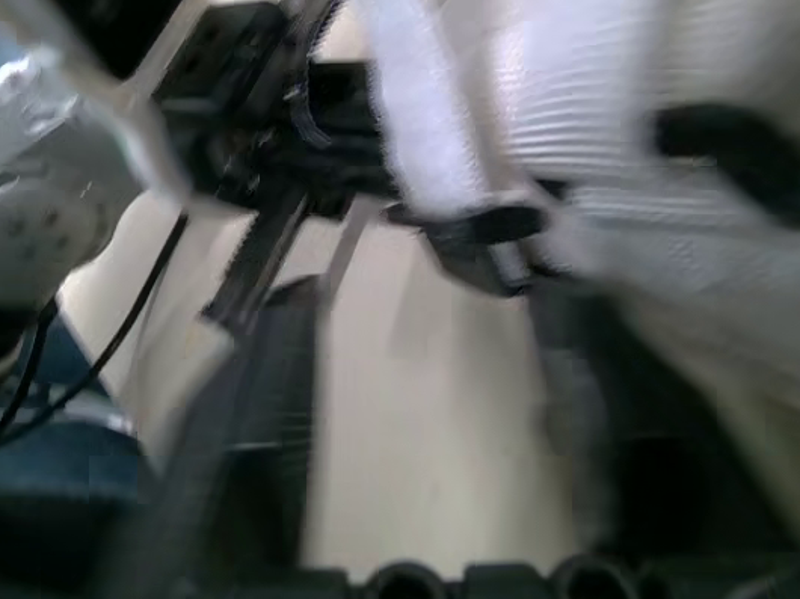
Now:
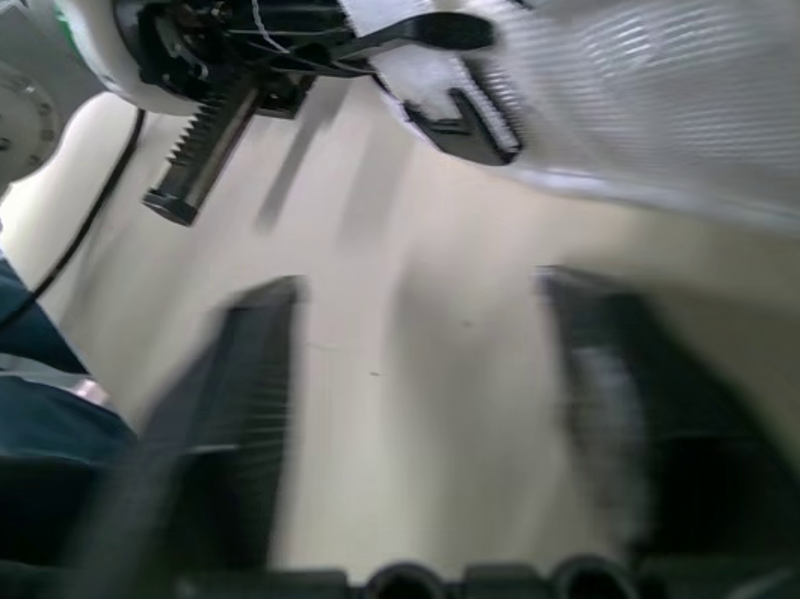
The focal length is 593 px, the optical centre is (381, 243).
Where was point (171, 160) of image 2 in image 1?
[226, 272]
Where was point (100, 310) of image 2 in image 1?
[153, 393]
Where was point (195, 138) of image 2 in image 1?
[249, 250]
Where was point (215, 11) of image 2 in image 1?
[266, 136]
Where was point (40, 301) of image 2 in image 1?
[94, 379]
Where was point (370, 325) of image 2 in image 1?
[427, 438]
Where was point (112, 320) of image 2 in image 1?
[166, 406]
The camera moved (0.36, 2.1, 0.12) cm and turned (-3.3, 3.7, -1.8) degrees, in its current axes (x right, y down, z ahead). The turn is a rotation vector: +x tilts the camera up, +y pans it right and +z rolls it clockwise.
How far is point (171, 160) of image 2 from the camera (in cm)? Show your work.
In image 1: (226, 272)
Lens distortion: small
With the camera's turn undone = (226, 272) rotated by (3.3, -3.7, 1.8) degrees = (184, 232)
Parallax in y = 232 - 160 = 72 px
Pixels from centre = 232 - 243 = -11 px
Depth = (focal length · move down - pixels from centre · move ahead) / parallax = (593 · 2.1 - (-11) · 0.12) / 72 = (1245.3 - (-1.32)) / 72 = 1246.62 / 72 = 17.3 cm
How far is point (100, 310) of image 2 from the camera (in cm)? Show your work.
In image 1: (153, 393)
Lens distortion: small
With the camera's turn undone = (153, 393) rotated by (3.3, -3.7, 1.8) degrees = (107, 353)
Parallax in y = 353 - 310 = 43 px
Pixels from centre = 353 - 243 = 110 px
Depth = (focal length · move down - pixels from centre · move ahead) / parallax = (593 · 2.1 - 110 · 0.12) / 43 = (1245.3 - 13.2) / 43 = 1232.1 / 43 = 28.7 cm
